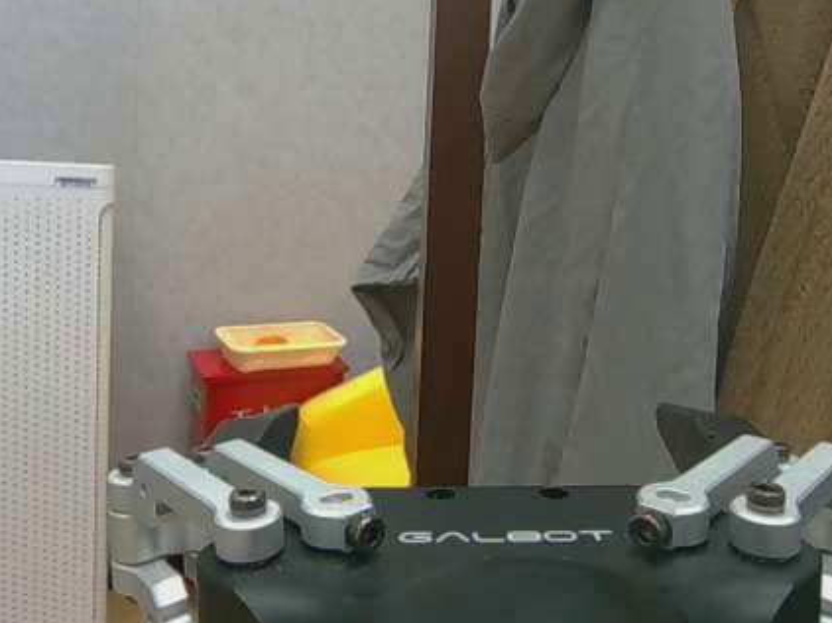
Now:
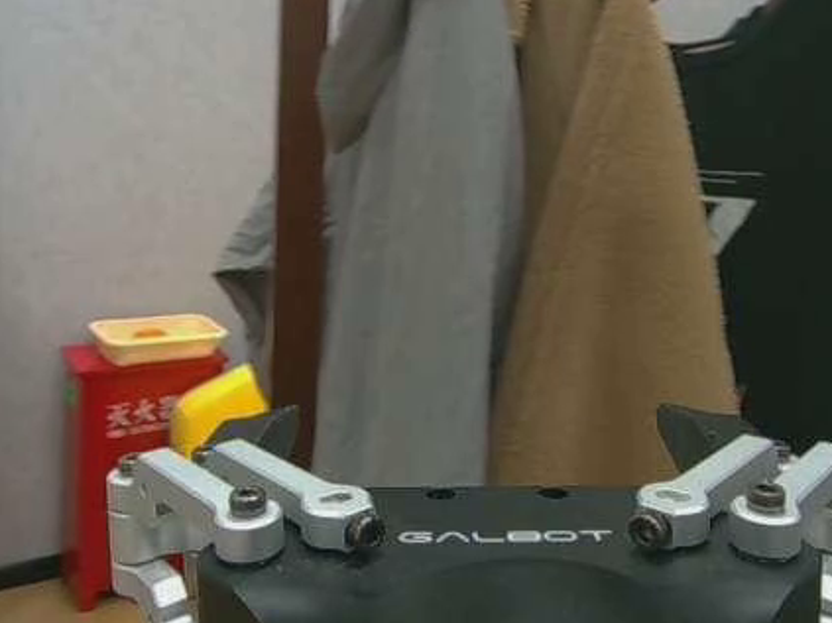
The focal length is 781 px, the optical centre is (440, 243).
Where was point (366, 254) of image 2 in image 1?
[536, 277]
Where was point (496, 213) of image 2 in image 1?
[724, 236]
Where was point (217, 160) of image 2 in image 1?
[338, 167]
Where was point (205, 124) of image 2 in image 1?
[327, 132]
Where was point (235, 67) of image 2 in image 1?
[357, 75]
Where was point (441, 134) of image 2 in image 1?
[653, 139]
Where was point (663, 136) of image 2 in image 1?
out of view
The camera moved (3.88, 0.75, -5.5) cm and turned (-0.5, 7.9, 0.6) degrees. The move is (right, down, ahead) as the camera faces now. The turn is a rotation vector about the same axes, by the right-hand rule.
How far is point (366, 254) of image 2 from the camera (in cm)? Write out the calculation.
Match in image 1: (536, 277)
Lens distortion: small
With the camera's turn undone = (536, 277) rotated by (0.5, -7.9, -0.6) degrees = (428, 270)
Shift in x = 428 - 366 = 62 px
Pixels from centre = 428 - 440 = -12 px
Depth = (focal length * move right - pixels from centre * move ahead) / shift = (781 * 3.88 - (-12) * (-5.5)) / 62 = (3030.28 - 66) / 62 = 2964.28 / 62 = 47.8 cm
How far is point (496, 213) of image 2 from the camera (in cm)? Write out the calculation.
Match in image 1: (724, 236)
Lens distortion: small
With the camera's turn undone = (724, 236) rotated by (0.5, -7.9, -0.6) degrees = (607, 227)
Shift in x = 607 - 496 = 111 px
Pixels from centre = 607 - 440 = 167 px
Depth = (focal length * move right - pixels from centre * move ahead) / shift = (781 * 3.88 - 167 * (-5.5)) / 111 = (3030.28 - (-918.5)) / 111 = 3948.78 / 111 = 35.6 cm
